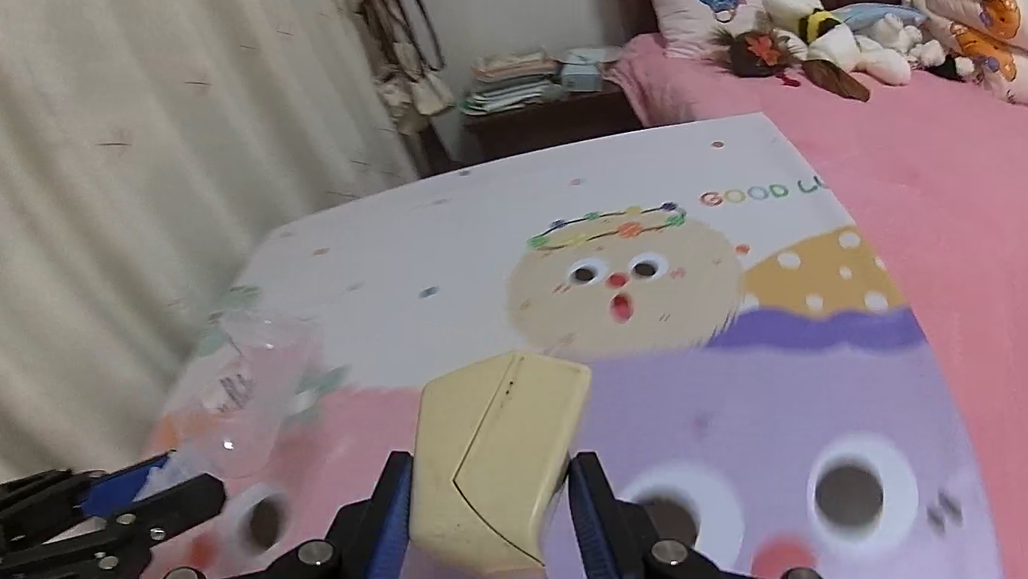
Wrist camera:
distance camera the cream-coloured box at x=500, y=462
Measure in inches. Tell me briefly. In this image, the depth of the cream-coloured box at x=500, y=462 is roughly 4.6 in.
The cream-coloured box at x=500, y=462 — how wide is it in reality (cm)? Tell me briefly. The real width of the cream-coloured box at x=500, y=462 is roughly 4.1 cm.
